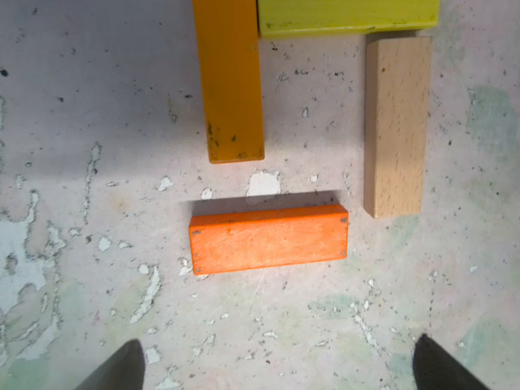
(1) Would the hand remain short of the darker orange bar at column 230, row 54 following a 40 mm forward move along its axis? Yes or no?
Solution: Yes
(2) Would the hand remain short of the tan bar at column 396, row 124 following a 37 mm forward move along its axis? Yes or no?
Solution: Yes
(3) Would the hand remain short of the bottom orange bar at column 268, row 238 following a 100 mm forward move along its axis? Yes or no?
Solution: No
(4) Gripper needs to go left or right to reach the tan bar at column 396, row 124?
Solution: Right
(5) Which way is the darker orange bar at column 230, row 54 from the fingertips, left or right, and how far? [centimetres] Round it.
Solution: 2 cm left
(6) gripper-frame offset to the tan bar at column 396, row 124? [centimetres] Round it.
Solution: 6 cm right, 4 cm up and 9 cm forward
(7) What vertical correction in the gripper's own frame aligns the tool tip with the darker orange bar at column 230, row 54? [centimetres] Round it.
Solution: 8 cm up
